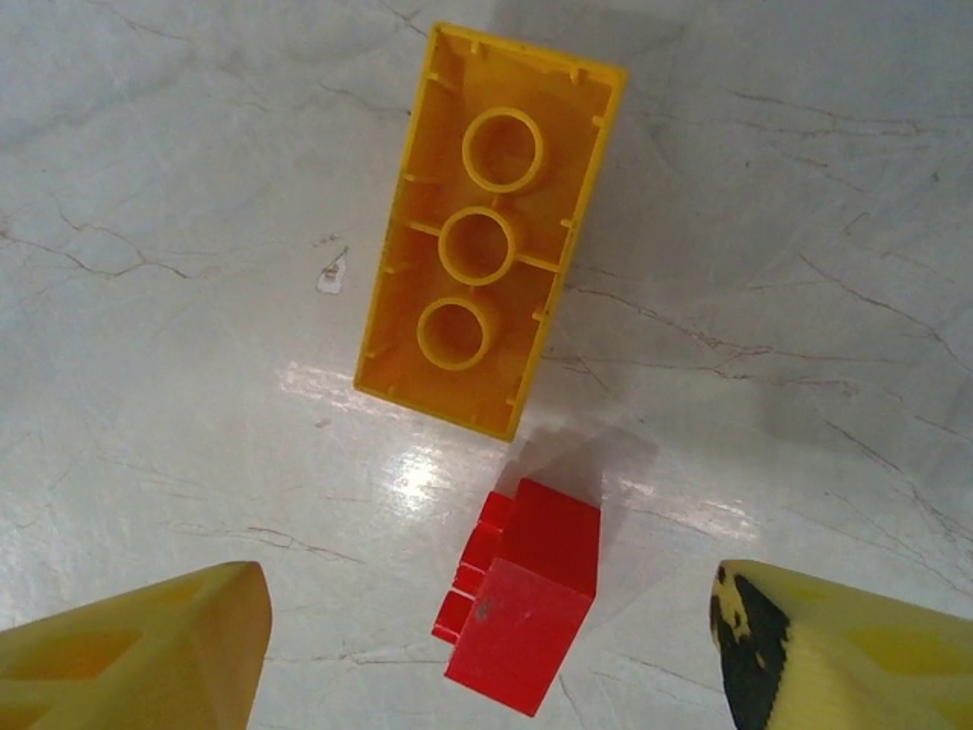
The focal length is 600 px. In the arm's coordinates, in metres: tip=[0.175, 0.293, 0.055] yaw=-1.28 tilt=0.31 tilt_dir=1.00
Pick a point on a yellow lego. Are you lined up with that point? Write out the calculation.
Yellow lego: at (511, 117)
Spot straight below the gripper: (511, 526)
Offset right in the picture ≈ 0.001 m
Offset up in the picture ≈ 0.072 m
Picture right, in the arm's axes = (cos(yaw), sin(yaw)) = (cos(-1.28), sin(-1.28)) = (0.287, -0.958)
Picture up, in the arm's axes = (-sin(yaw), cos(yaw)) = (0.958, 0.287)
Move = offset right * picture right + offset up * picture up = 0.001 * (0.287, -0.958) + 0.072 * (0.958, 0.287) = (0.069, 0.020) m
New position = tip + move = (0.175, 0.293) + (0.069, 0.020) = (0.244, 0.313) m
Length of the move = sqrt(0.069^2 + 0.020^2) = 0.072 m
Lined up (within 0.02 m)? 0.072 >= 0.02, so no
